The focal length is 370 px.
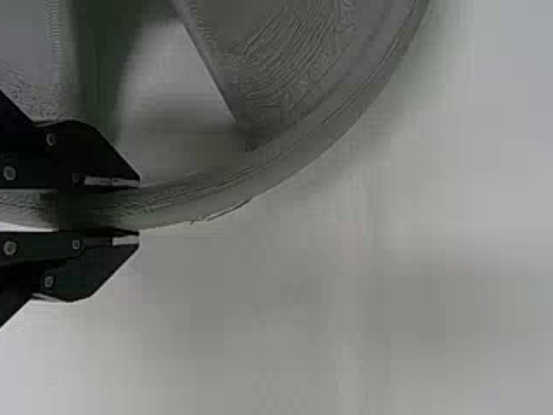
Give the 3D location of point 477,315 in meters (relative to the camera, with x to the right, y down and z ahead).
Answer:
(0.107, 0.057, 0.192)

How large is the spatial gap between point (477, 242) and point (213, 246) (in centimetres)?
13.9

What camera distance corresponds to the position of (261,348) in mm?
188

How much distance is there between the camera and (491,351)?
0.630ft

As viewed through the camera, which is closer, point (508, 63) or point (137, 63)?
point (137, 63)

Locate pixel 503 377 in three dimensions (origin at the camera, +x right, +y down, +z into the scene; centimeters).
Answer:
(12.1, 9.1, 19.2)

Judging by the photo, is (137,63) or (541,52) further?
(541,52)

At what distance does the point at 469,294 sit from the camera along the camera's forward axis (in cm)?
19.3

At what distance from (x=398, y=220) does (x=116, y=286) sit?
147 millimetres

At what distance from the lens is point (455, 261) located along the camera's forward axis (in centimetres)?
19.3

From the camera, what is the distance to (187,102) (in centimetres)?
17.4

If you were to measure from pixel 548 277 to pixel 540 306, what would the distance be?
0.017m

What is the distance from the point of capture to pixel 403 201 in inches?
7.61

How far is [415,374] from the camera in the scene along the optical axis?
0.190 meters

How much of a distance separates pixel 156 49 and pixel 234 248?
10.2 centimetres

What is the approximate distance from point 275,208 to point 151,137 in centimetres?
6.8

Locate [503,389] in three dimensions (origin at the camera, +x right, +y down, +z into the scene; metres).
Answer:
(0.121, 0.097, 0.192)

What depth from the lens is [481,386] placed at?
0.628ft

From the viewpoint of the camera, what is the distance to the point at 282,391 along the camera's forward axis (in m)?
0.188

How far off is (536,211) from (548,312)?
54 mm
